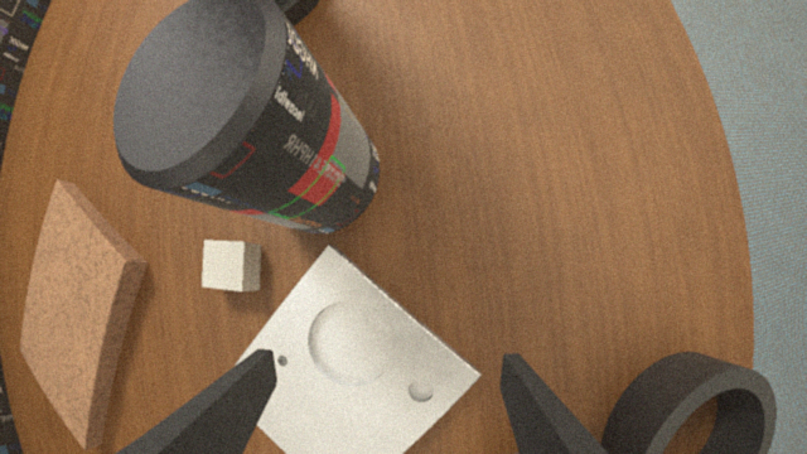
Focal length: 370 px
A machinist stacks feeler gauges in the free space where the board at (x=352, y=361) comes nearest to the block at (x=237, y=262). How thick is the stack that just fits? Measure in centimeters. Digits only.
1.9
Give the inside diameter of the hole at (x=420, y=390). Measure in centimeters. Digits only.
1.3
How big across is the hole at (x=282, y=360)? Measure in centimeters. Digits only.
0.7
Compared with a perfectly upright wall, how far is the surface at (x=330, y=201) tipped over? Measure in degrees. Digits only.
0
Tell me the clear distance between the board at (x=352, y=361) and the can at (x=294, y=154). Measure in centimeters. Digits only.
0.7
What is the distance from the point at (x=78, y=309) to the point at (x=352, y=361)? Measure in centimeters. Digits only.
22.4
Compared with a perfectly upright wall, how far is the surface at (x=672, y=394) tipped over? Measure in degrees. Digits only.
0
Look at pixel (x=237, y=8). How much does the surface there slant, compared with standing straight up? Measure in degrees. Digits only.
90
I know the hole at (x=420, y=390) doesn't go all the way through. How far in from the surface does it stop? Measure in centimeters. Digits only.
0.5
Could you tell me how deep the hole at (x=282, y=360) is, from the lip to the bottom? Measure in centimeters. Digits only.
0.5
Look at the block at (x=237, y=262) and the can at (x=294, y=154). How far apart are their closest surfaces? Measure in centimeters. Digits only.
2.2
